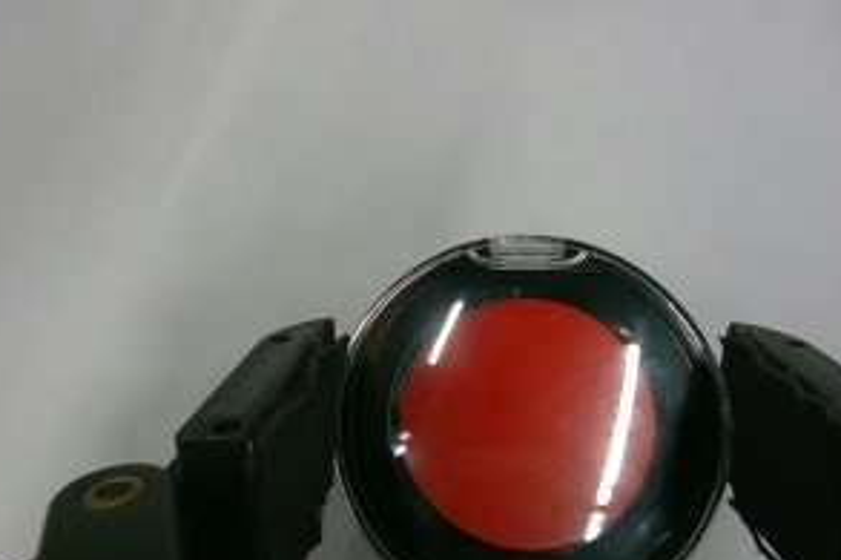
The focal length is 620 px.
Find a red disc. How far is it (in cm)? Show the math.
Position in the image: (526, 414)
Edges: (412, 365), (640, 479)
Size in pixels = sqrt((640 - 412)**2 + (479 - 365)**2) = 255 px
Actual size ~ 3.4 cm
Depth = focal length * actual size / size in pixels = 620 * 3.4 / 255 = 8.3 cm
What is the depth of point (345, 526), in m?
0.11
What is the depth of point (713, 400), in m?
0.08
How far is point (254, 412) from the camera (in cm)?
7.0
